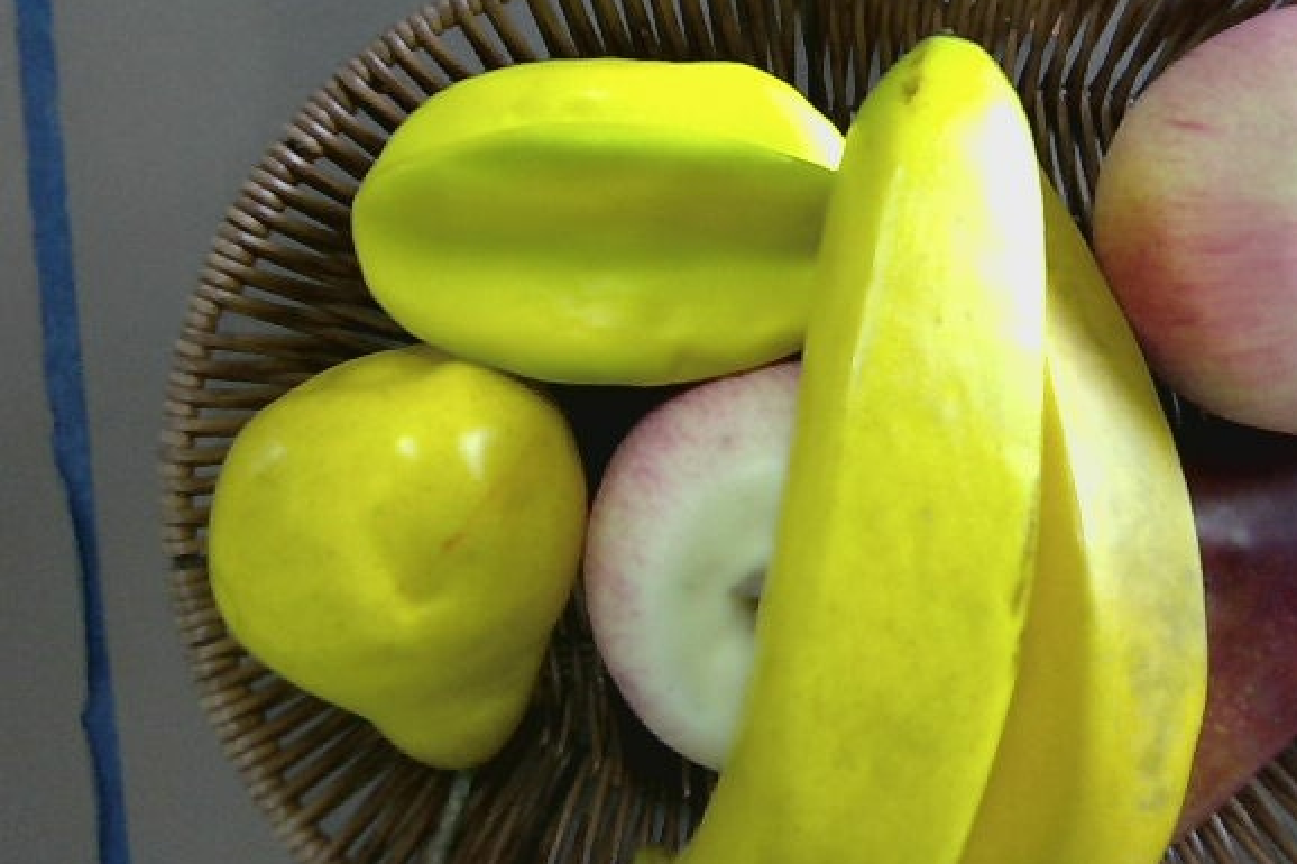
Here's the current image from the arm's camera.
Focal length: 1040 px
- If a laser dot intended for the rounded yellow fruit seen at (400, 501) fell on the pink apple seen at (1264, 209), would the dot be off to the left or right of where it should be? Return JSON.
- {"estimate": "right"}
- Which would survive longer if the image were gradually cropped from the right: the rounded yellow fruit seen at (400, 501) or the pink apple? Return JSON.
- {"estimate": "the rounded yellow fruit"}
